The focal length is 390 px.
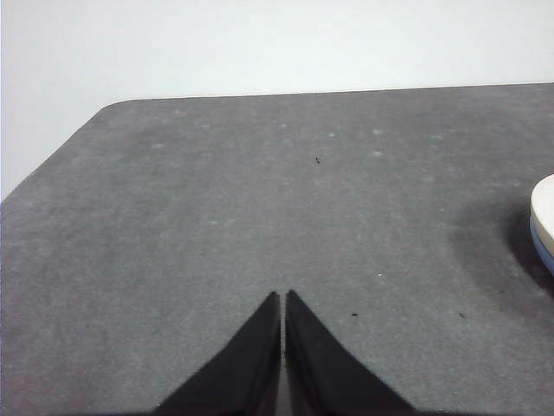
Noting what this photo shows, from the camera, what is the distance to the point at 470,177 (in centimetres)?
43.0

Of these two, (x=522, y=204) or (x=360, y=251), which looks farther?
(x=522, y=204)

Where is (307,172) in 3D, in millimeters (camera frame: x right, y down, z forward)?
(28, -41, 450)

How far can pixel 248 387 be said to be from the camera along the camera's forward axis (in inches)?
2.88

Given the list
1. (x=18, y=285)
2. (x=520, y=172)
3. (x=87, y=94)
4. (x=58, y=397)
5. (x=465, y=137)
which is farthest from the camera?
(x=87, y=94)

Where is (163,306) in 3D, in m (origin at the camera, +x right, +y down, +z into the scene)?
(-0.087, 0.070, 0.284)

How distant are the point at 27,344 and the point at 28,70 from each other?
57.6 cm

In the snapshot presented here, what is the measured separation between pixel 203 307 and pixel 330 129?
35.5 cm

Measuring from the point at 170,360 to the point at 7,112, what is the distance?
665mm

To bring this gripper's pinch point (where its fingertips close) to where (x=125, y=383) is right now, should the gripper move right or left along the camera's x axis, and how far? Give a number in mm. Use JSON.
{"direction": "left", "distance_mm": 94}

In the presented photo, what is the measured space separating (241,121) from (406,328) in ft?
1.39

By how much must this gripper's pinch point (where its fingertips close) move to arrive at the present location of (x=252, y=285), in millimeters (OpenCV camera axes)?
(-25, 29, 176)

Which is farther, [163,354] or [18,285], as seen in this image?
[18,285]

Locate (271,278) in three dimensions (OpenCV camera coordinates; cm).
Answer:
(-0.9, 5.4, 30.5)

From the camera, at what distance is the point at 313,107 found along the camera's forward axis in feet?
2.11

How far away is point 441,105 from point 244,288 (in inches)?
19.39

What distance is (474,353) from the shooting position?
24.4 cm

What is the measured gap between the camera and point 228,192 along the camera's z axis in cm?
41.7

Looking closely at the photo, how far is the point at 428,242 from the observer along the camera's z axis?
13.27 inches

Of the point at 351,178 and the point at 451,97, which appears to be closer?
the point at 351,178

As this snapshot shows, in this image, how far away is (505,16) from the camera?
642 millimetres

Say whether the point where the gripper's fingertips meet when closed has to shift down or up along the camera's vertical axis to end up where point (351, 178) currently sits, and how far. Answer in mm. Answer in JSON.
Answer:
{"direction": "up", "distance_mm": 64}

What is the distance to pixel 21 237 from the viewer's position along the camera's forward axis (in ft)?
1.18

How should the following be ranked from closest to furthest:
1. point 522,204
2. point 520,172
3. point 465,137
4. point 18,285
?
point 18,285
point 522,204
point 520,172
point 465,137

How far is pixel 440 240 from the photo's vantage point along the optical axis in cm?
33.9

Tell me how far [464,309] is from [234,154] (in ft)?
1.06

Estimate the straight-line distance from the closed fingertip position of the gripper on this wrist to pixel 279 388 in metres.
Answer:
0.13
